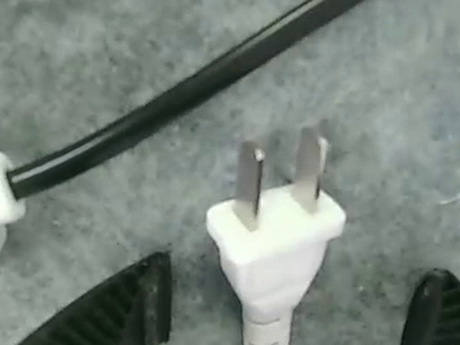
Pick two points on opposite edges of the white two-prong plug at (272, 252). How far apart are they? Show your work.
Real span ~ 2.3 cm
Edges: (221, 266), (339, 235)
Span in the image = sqrt((339 - 221)**2 + (266 - 235)**2) = 122 px
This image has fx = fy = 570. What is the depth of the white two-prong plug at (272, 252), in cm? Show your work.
Distance = focal length * real span / span in the image = 570 * 2.3 / 122 = 10.7 cm
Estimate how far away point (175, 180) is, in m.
0.111
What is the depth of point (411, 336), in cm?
12.3
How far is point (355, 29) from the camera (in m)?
0.106
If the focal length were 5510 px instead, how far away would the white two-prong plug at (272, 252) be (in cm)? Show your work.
Distance = focal length * real span / span in the image = 5510 * 2.3 / 122 = 103.9 cm
